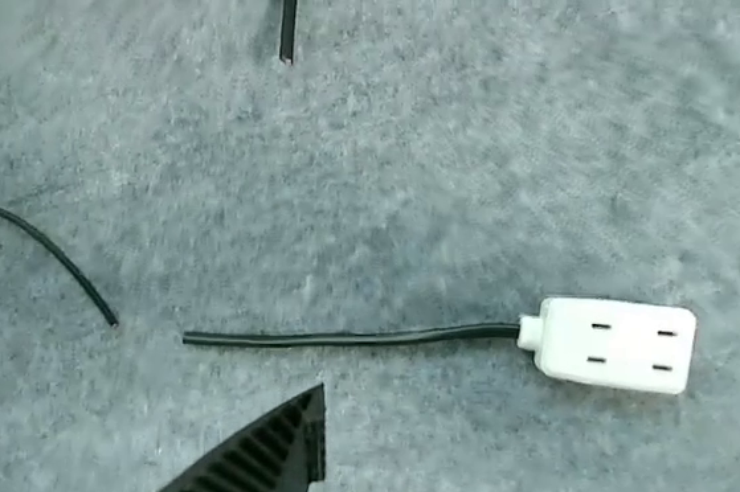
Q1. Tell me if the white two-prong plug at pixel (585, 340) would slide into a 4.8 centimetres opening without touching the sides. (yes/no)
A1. Yes

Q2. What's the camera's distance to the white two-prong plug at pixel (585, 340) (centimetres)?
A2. Approximately 20.9 centimetres.

